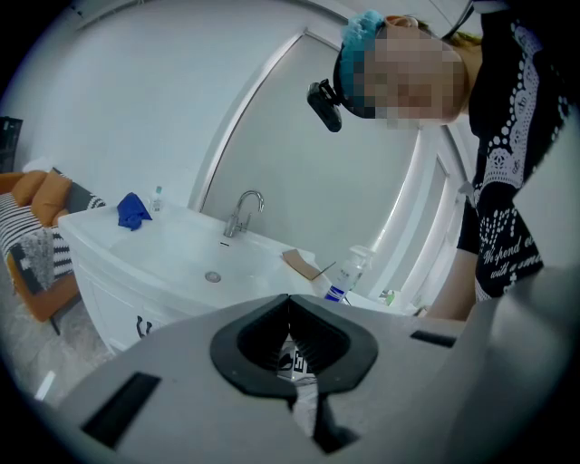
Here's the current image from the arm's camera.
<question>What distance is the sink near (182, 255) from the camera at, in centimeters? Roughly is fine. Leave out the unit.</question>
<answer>44</answer>
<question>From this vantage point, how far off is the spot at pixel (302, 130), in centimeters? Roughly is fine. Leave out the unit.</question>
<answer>81</answer>
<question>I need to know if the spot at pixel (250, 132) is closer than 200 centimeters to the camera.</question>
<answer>yep</answer>
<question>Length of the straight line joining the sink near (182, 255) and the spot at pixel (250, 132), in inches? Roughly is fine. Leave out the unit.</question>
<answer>31</answer>
